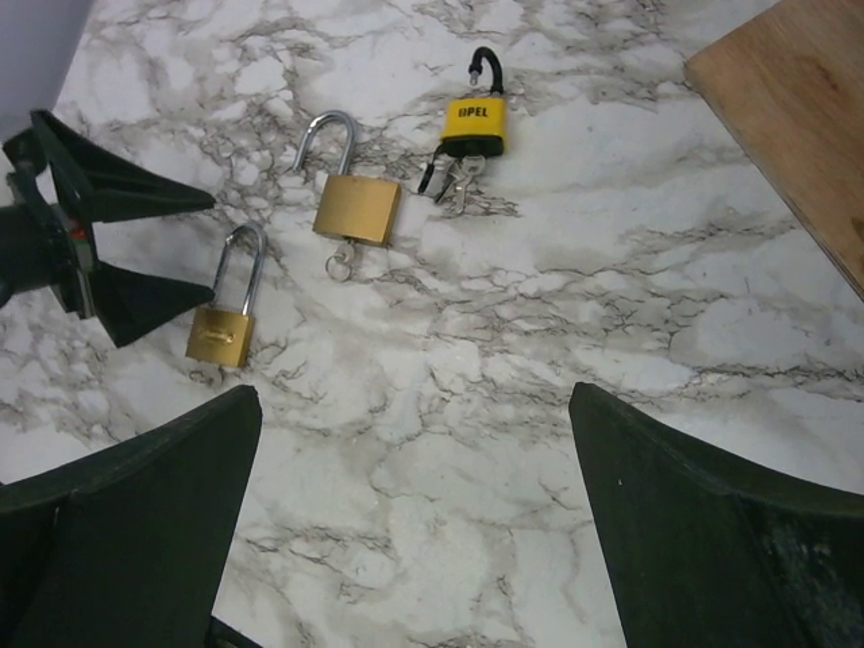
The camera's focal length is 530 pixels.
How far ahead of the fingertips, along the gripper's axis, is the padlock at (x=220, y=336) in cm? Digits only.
20.1
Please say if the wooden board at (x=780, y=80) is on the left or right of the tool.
right
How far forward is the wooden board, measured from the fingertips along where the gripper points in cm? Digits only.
26.2
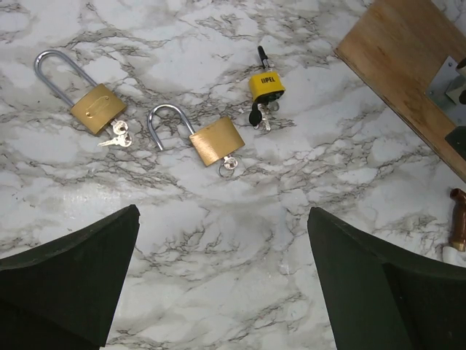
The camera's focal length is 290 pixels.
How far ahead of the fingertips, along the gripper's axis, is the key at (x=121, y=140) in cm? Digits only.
20.9
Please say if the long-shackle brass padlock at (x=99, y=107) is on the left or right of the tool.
left
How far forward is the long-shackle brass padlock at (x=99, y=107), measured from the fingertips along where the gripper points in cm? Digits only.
22.9
